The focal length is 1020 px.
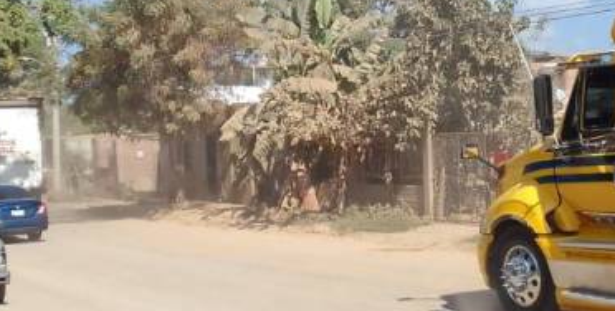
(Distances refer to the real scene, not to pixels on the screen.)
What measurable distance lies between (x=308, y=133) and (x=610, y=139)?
15036mm

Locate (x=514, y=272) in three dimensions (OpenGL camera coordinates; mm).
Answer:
(2149, -1212, -10471)

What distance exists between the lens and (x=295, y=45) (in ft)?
83.8

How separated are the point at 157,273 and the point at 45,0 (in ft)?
31.8

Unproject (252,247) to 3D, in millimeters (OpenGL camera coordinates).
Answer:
(-1122, -1889, -21350)

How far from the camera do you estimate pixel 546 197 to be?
10.2 m

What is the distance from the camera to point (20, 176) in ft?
94.9

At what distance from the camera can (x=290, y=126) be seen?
24431mm

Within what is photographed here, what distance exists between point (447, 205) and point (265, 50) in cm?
652

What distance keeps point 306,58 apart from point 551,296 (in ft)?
52.8

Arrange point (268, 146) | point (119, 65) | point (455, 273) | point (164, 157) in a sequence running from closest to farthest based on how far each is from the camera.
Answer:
1. point (455, 273)
2. point (268, 146)
3. point (119, 65)
4. point (164, 157)

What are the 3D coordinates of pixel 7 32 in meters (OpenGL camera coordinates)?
(-6.17, 2.55, -22.24)

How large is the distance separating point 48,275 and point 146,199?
22.7m

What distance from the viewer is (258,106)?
85.4 ft

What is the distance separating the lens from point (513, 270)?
34.4ft

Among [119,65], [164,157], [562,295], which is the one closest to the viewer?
[562,295]

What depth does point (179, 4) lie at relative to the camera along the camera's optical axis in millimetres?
29005

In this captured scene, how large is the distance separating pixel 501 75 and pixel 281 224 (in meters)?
6.64

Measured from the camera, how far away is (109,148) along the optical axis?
46.1m

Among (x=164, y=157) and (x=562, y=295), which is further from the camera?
(x=164, y=157)

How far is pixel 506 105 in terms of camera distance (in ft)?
81.4

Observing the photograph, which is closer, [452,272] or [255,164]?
[452,272]

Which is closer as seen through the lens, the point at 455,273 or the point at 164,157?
the point at 455,273
